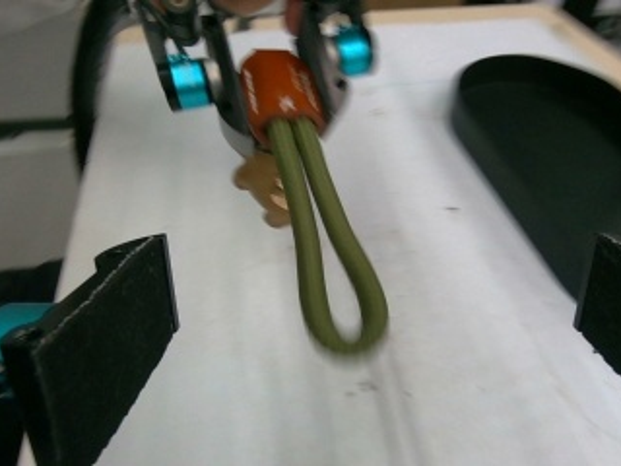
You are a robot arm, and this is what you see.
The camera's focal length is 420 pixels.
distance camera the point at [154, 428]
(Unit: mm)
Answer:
203 mm
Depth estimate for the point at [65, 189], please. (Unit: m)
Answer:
1.135 m
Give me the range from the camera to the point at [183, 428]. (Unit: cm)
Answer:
20.3 cm
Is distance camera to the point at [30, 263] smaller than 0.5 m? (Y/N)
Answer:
N
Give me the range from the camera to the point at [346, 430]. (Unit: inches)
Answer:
7.9 in
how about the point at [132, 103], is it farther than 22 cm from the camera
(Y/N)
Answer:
Y
